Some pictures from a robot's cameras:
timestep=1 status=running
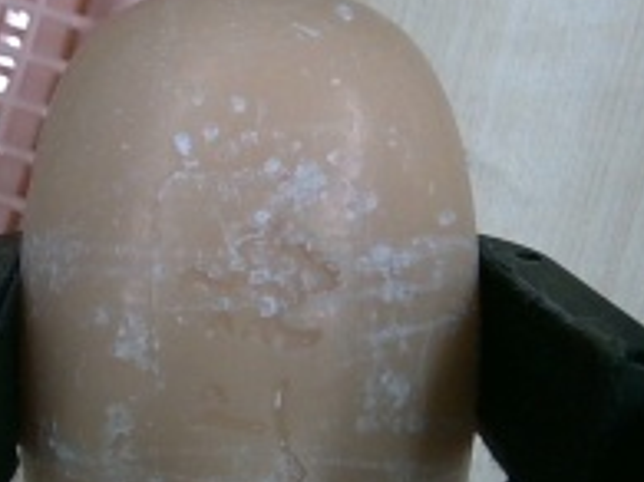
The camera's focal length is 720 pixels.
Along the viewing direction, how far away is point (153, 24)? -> Roughly 3.2 inches.
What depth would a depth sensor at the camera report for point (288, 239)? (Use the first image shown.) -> I'd say 3.0 inches.
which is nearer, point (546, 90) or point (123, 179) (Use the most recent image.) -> That's point (123, 179).
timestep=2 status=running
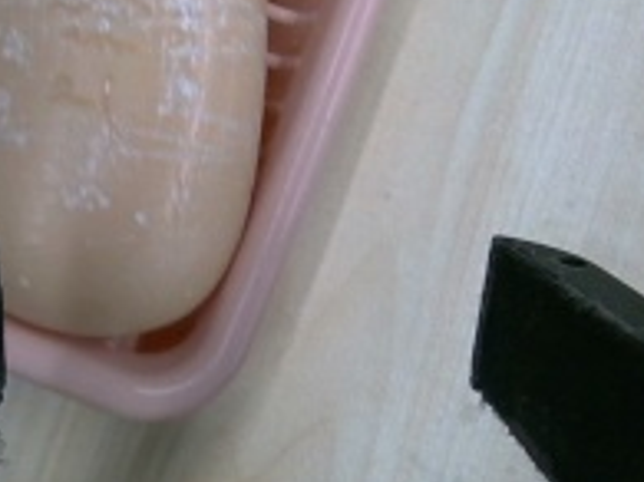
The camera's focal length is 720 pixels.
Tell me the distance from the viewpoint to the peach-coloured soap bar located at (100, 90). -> Estimated at 4.5 inches.
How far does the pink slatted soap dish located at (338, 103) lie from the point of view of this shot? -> 5.3 inches or so.
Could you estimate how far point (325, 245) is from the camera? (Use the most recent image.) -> It's 6.5 inches away.
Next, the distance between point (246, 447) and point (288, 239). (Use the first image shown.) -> Estimated: 0.9 inches.
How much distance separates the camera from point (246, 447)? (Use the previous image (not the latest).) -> Its depth is about 2.9 inches.
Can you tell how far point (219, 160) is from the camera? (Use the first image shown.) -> It's about 2.9 inches away.
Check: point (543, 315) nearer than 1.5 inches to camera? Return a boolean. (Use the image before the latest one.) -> False
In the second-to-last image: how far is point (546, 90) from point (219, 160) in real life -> I'd say 4.7 inches.
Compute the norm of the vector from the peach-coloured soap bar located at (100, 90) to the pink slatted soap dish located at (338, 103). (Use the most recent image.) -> Just about 1.7 inches.
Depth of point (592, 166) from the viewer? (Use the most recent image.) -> Approximately 7.0 inches.
